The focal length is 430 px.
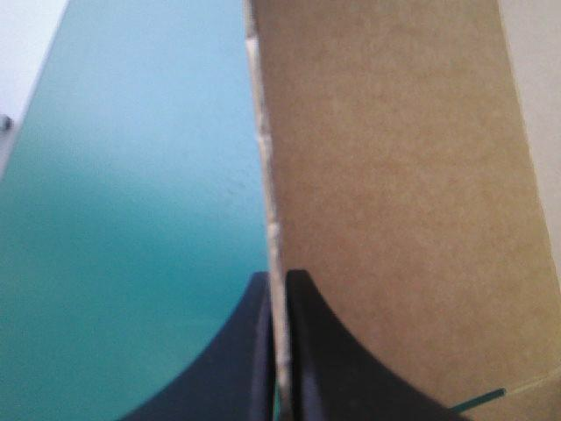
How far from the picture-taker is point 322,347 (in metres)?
0.079

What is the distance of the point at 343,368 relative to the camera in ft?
0.236

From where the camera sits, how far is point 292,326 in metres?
0.093

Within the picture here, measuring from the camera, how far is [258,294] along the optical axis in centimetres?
10.1

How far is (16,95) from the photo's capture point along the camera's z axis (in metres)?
0.435

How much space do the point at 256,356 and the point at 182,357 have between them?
11.30 inches

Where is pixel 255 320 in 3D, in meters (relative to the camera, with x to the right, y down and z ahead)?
(-0.004, 0.027, 0.089)

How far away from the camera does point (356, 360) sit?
0.075 meters

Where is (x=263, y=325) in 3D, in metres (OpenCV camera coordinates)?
(-0.003, 0.028, 0.087)

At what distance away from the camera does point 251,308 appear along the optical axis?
0.309 ft

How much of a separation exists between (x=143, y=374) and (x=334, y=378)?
32.3 centimetres

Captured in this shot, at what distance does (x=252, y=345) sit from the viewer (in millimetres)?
80

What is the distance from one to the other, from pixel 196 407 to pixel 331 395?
1.9cm

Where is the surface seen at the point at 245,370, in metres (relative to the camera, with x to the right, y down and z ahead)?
(-0.005, 0.030, 0.072)

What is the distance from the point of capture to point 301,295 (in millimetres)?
100
